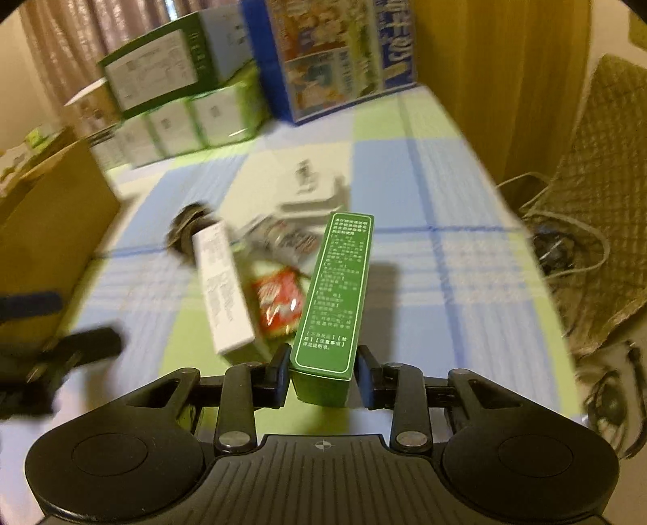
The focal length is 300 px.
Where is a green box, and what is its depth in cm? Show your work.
Position in the image: (322, 358)
Edges: (305, 304), (361, 312)
Apparent span = sqrt((361 - 305)^2 + (312 - 304)^2) = 57 px
True span: about 2.4 cm
Depth = focal length * true span / apparent span = 300 * 2.4 / 57 = 12.6 cm
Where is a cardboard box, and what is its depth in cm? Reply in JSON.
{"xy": [196, 51], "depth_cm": 30.5}
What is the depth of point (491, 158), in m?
0.653
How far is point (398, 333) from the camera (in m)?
0.206
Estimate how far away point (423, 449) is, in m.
0.055
